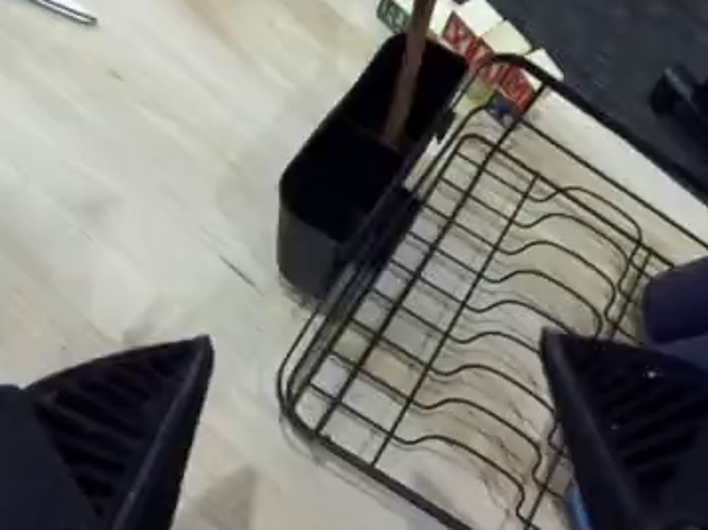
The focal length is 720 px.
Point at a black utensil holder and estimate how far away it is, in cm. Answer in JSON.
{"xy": [343, 202], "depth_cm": 51.4}
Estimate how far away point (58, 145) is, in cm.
50.1
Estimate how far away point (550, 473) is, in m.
0.505
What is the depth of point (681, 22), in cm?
194.9
